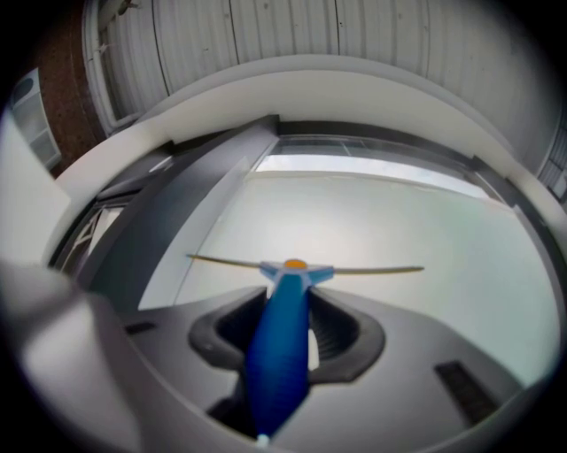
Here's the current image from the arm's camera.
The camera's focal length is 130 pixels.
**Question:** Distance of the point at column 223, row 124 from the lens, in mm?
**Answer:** About 753 millimeters.

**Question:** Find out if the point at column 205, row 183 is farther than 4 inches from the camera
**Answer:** Yes.

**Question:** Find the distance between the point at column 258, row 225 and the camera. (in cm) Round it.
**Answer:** Depth: 24 centimeters.

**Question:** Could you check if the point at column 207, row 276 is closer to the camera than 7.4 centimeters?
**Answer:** No.

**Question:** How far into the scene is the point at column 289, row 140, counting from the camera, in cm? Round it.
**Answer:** Roughly 69 centimeters.

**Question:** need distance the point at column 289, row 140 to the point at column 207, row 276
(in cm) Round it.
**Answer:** It's about 77 centimeters.

